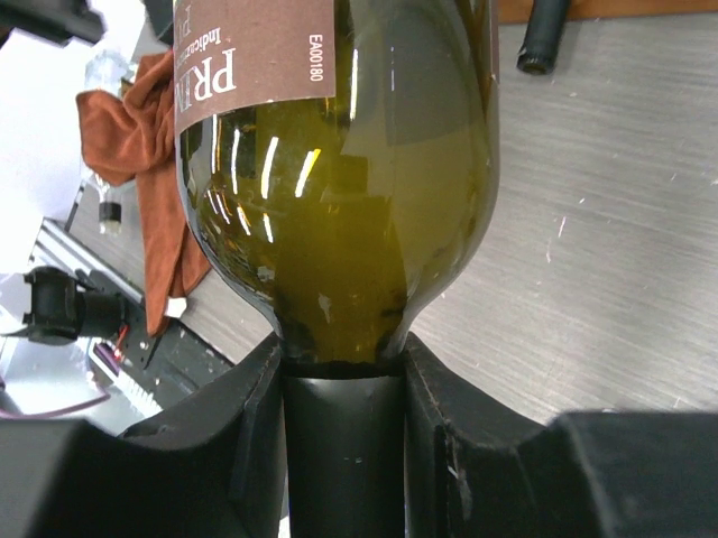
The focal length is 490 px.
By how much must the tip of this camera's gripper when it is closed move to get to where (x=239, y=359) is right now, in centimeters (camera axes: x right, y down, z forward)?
(-13.2, 8.4, 40.4)

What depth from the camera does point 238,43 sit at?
0.276 ft

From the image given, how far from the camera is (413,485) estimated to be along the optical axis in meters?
0.105

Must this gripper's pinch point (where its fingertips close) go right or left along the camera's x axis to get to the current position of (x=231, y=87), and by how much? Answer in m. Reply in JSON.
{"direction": "left", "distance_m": 0.018}

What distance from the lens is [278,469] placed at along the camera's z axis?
10.9cm

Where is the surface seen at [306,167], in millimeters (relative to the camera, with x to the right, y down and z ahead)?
(-9, -18, 87)

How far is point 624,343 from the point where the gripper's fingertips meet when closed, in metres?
0.288

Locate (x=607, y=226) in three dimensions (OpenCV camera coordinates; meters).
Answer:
(0.190, -0.032, 0.372)

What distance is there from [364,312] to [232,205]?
0.108 ft

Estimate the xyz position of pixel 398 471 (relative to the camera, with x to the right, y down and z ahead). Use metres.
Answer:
(0.009, 0.044, 0.104)

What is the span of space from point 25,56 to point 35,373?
505mm

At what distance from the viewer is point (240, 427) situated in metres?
0.078

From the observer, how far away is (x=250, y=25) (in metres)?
0.086

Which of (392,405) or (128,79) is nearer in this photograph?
(392,405)

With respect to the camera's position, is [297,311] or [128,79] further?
[128,79]

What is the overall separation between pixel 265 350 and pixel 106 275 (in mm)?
690

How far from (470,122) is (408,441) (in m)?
0.070

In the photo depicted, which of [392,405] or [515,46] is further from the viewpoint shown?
[515,46]

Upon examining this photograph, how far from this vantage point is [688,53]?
361 millimetres

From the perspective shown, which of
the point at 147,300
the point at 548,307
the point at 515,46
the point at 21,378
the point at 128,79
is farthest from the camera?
the point at 21,378

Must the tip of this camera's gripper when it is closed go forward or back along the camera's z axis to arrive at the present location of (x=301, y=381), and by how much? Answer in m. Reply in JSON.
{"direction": "back", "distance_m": 0.045}

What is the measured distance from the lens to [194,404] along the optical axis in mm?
85

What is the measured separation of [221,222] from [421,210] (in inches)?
1.50

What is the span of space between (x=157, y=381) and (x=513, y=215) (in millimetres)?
480

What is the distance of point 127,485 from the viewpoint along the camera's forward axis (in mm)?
45

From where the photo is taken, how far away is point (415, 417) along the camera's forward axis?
0.098m

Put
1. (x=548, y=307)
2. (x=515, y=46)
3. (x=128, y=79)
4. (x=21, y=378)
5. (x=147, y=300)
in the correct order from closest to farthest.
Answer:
(x=548, y=307) < (x=515, y=46) < (x=147, y=300) < (x=128, y=79) < (x=21, y=378)
